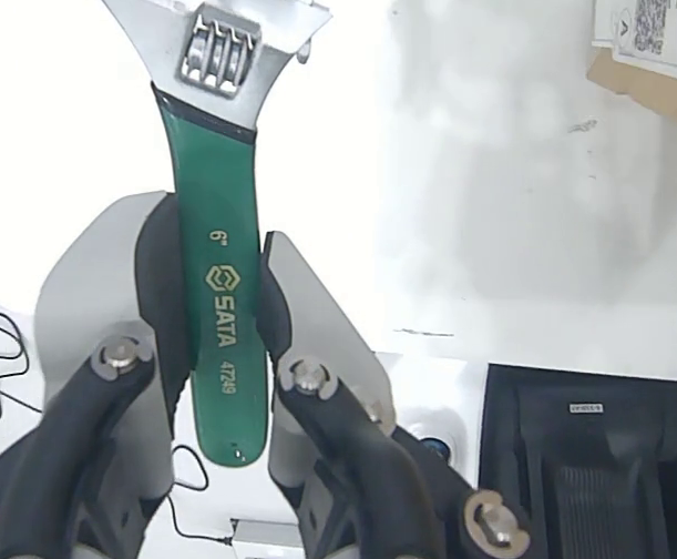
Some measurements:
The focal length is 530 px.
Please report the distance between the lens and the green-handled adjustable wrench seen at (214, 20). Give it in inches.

3.7 in.

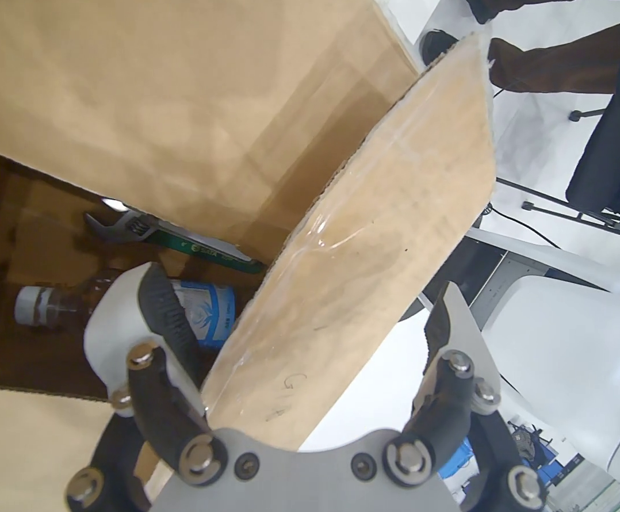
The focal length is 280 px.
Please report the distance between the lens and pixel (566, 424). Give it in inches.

11.4 in.

